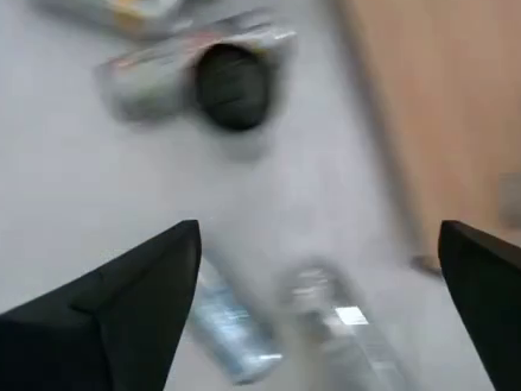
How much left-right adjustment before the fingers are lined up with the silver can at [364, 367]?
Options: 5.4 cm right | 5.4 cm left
5.4 cm right
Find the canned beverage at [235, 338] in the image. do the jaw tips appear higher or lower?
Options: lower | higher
higher
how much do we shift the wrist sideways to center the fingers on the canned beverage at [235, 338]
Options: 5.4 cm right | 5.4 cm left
5.4 cm left
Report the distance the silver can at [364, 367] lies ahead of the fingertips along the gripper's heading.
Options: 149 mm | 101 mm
149 mm
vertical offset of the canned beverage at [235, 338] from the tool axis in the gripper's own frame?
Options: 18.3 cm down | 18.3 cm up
18.3 cm down
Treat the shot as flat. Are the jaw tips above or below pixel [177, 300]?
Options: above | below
above
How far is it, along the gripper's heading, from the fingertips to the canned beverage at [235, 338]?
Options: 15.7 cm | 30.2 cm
15.7 cm
